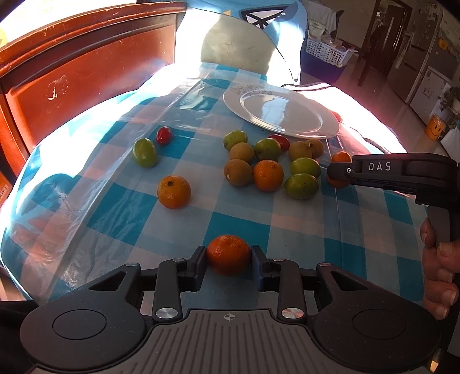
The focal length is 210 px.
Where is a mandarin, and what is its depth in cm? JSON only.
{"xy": [228, 255], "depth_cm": 13.3}
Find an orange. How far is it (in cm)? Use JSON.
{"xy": [174, 192], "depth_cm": 18.3}
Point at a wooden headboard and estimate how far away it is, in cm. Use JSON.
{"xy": [86, 72], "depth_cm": 22.3}
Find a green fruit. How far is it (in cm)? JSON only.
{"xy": [144, 152], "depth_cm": 21.3}
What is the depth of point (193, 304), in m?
0.148
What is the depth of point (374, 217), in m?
0.225
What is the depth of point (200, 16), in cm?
38.0
